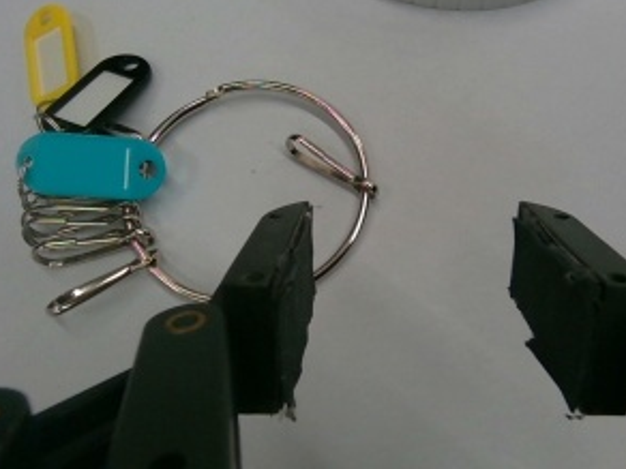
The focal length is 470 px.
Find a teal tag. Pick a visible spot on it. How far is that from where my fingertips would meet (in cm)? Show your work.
Where the fingertips would meet: at (411, 238), depth ≈ 11.2 cm
Teal tag: at (80, 165), depth ≈ 16.0 cm
Forward = object depth − fingertip depth = 16.0 − 11.2 = 4.8 cm
Right of the fingertips ≈ -11.0 cm
Down from the fingertips ≈ -2.2 cm
Total distance = √(forward² + right² + down²) = √(4.8² + (-11.0)² + (-2.2)²) = 12.2 cm
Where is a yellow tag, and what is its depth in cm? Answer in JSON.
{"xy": [52, 56], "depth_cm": 18.4}
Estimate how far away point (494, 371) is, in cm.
16.2
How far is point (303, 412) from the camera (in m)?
0.15
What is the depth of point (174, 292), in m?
0.16
